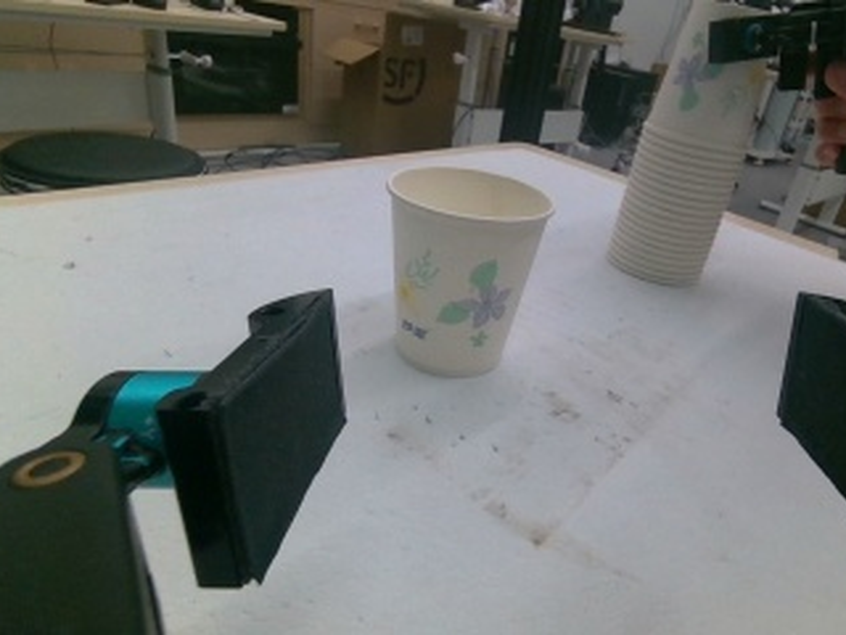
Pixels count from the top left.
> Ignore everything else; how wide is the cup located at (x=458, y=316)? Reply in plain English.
Measured across, the cup located at (x=458, y=316) comes to 57 mm.
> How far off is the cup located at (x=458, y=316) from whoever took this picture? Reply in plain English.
The image puts the cup located at (x=458, y=316) at a depth of 247 mm.
